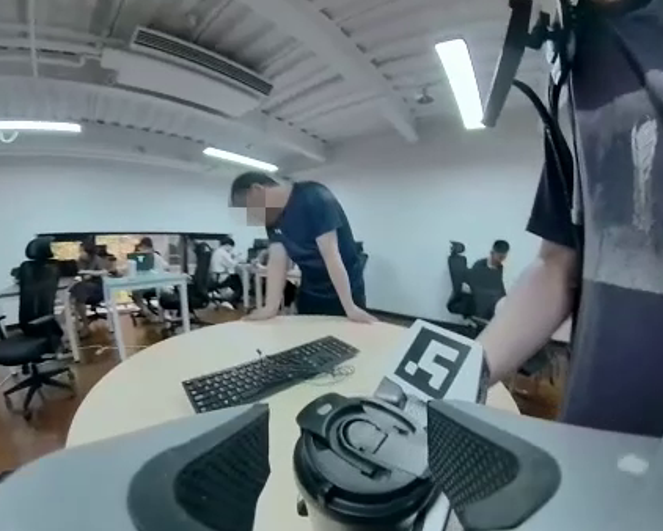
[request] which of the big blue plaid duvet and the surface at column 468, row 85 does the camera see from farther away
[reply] No big blue plaid duvet in view, so I can't say.
